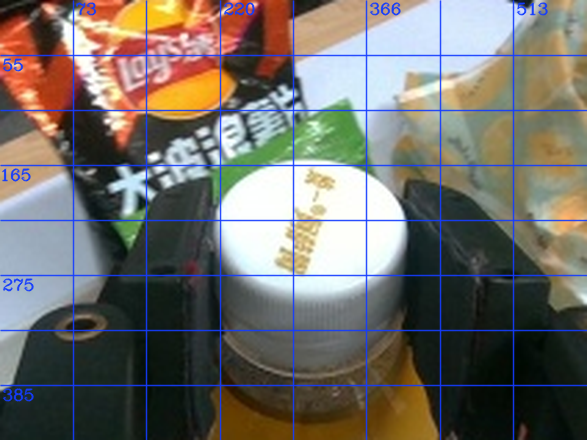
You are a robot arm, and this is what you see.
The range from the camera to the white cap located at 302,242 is 3.7 inches.
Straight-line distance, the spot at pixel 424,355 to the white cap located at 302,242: 1.0 inches.
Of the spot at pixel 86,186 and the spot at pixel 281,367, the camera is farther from the spot at pixel 86,186.
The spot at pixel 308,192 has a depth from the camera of 4.0 inches.
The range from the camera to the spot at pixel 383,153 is 18.0 inches.
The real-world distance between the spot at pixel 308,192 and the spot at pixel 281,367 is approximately 1.1 inches.
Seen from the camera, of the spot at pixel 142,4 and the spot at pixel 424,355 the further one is the spot at pixel 142,4.
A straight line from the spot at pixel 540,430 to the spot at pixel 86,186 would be 7.7 inches long.
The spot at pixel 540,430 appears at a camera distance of 3.0 inches.
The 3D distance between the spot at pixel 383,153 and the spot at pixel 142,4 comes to 9.8 inches.
